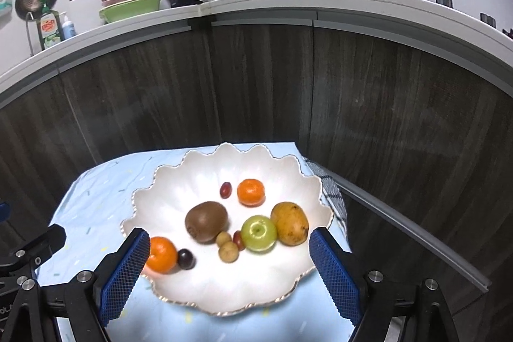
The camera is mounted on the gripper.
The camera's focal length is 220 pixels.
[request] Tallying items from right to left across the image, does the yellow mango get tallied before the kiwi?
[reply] yes
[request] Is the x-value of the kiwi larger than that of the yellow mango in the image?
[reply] no
